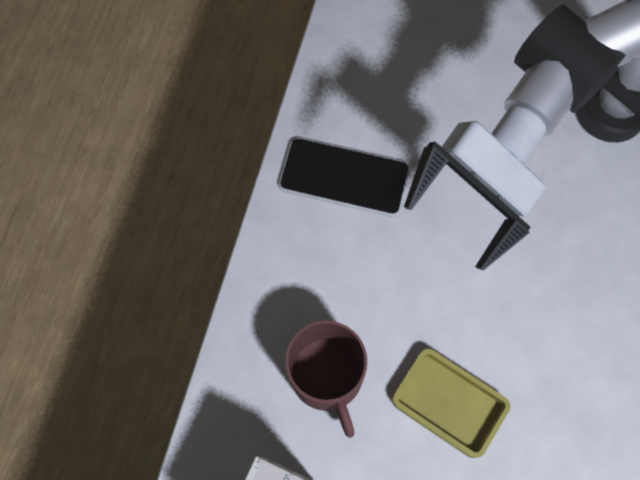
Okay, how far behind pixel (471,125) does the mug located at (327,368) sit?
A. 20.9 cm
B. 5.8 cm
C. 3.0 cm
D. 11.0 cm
A
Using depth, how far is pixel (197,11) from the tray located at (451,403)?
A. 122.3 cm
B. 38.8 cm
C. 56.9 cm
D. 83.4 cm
A
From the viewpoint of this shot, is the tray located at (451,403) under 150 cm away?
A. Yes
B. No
A
